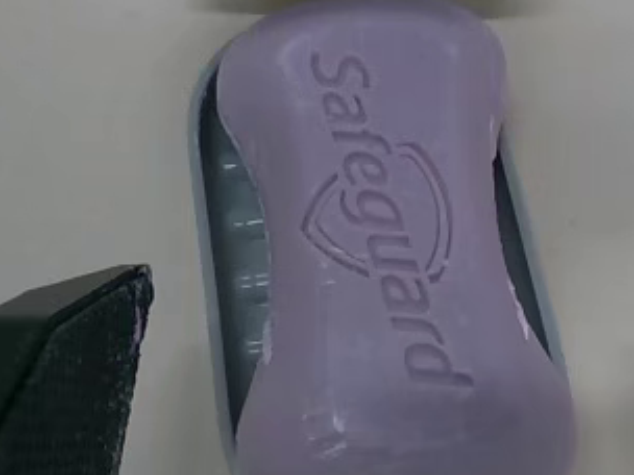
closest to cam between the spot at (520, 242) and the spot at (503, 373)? the spot at (503, 373)
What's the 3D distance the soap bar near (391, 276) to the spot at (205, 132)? approximately 48 millimetres
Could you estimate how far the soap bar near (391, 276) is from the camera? approximately 113 millimetres
